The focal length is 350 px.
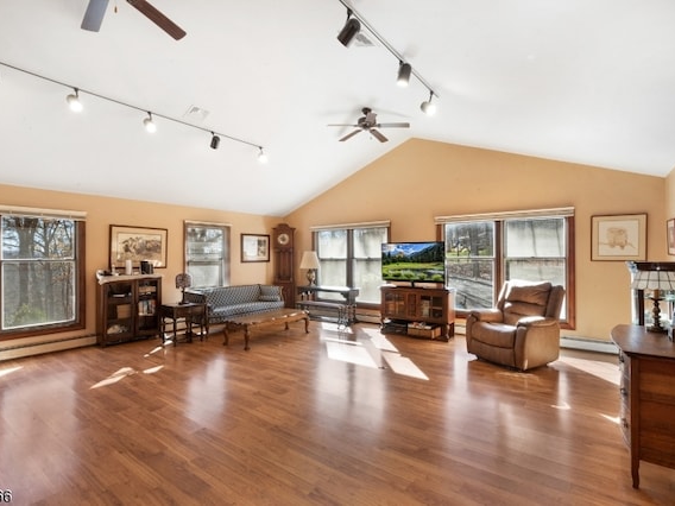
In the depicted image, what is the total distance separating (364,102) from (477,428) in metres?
3.65

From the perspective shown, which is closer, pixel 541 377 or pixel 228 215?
pixel 541 377

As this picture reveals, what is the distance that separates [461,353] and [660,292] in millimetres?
2376

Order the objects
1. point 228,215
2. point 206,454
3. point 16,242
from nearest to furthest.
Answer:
1. point 206,454
2. point 16,242
3. point 228,215

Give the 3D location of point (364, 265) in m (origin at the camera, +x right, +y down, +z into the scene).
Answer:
(0.53, 0.25, 7.13)

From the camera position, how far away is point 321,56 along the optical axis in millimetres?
3335

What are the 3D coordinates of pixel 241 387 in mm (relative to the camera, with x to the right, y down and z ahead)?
(-975, 1368, 3562)

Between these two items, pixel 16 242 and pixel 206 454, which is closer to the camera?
pixel 206 454

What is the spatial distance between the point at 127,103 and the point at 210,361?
3.13 meters

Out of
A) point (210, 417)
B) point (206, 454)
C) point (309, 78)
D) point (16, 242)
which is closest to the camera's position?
point (206, 454)

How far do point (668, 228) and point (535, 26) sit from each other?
3.60 metres

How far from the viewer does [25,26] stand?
261cm

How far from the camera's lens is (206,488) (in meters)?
2.02

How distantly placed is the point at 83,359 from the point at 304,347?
2886 mm

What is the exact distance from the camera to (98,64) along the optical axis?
10.2 ft

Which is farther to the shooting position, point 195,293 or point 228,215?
point 228,215

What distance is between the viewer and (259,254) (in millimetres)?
7677

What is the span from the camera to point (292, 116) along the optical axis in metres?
4.63

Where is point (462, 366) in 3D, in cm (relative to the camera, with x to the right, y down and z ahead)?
(150, 136, 429)

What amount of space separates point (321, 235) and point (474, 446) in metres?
5.62

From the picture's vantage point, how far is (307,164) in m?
6.17

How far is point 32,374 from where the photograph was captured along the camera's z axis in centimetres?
391

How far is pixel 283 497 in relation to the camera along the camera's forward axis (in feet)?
6.43
